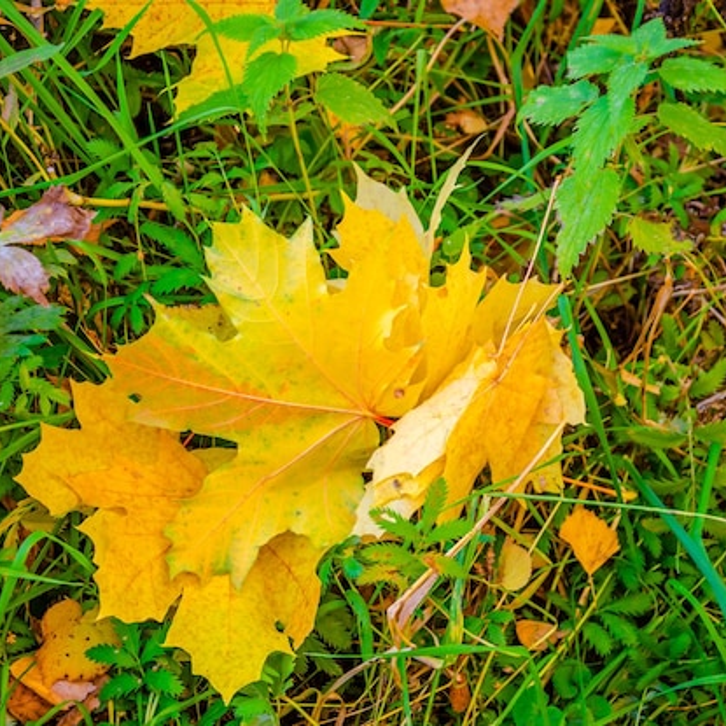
- the small yellow leaf fragment at pixel column 72, row 642 grasp width: 1.3 inches.
- the fallen leaf at pixel column 291, row 420 overall length: 7.5 inches.
